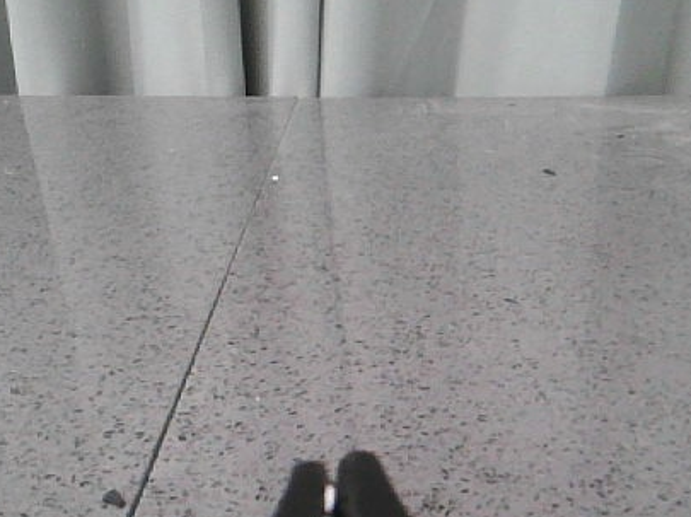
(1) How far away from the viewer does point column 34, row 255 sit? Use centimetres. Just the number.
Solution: 39.6
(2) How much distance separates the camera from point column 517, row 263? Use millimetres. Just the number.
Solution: 386
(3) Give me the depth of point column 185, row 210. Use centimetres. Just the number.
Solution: 45.1
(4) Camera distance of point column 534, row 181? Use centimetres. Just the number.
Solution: 49.1
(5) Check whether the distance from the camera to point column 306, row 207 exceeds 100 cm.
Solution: no
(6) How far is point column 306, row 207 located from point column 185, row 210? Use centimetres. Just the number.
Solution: 6.5
